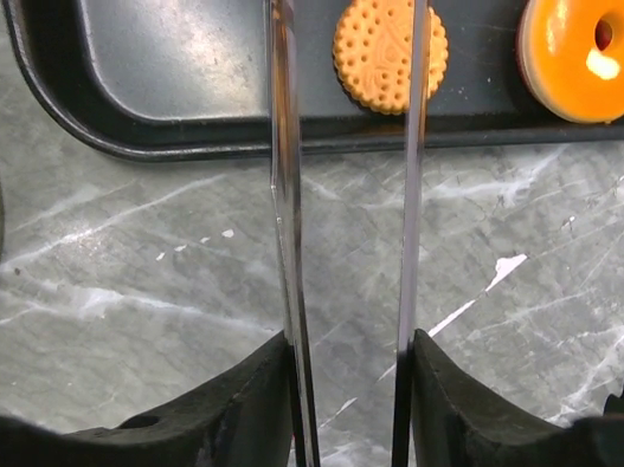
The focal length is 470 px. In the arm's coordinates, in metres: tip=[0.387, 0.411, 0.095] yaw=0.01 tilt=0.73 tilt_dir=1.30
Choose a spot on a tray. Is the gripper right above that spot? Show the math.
Tray: pixel (149, 79)
Going straight down, the gripper lands at: (324, 293)
Error right in the picture ≈ -0.068 m
Error up in the picture ≈ 0.090 m
Picture right, in the arm's axes = (cos(yaw), sin(yaw)) = (cos(0.01), sin(0.01)) = (1.000, 0.010)
Picture up, in the arm's axes = (-sin(yaw), cos(yaw)) = (-0.010, 1.000)
Move = error right · picture right + error up · picture up = -0.068 · (1.000, 0.010) + 0.090 · (-0.010, 1.000) = (-0.069, 0.089) m
Target = tip + move = (0.387, 0.411) + (-0.069, 0.089) = (0.318, 0.500) m
Length of the move = √((-0.069)² + 0.089²) = 0.113 m
Lined up (within 0.02 m)? 0.113 ≥ 0.02, so no
